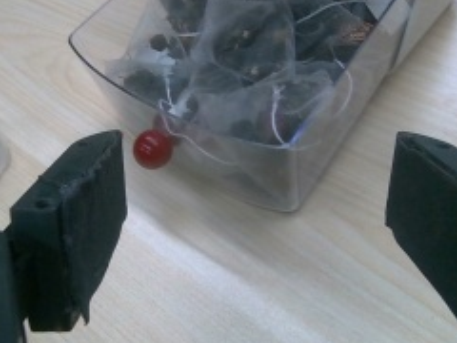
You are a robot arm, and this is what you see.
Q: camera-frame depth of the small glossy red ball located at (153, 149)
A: approximately 177 mm
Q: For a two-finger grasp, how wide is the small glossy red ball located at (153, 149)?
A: approximately 17 mm
